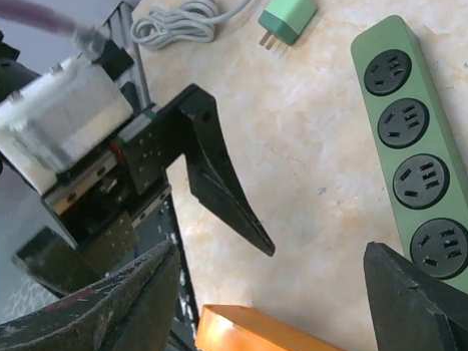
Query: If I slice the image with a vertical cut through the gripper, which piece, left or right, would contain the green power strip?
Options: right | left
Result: right
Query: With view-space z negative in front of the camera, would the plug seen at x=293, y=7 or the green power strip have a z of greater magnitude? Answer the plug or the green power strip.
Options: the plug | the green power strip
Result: the plug
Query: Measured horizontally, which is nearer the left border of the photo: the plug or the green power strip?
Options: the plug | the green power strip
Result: the plug
